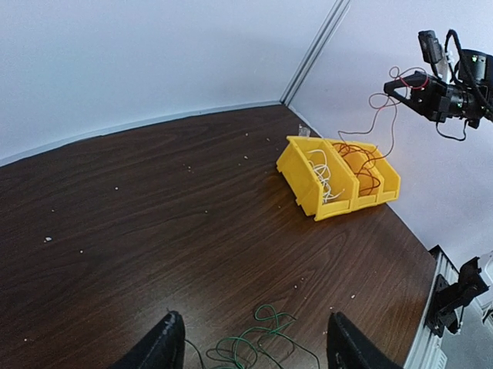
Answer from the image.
find the forward offset of the yellow bin at (293, 161) from the fingertips along the gripper's axis
[cm]
=> 43.6 cm
Lateral offset direction of the yellow bin at (293, 161) relative to the TCP: left or right?
=> right
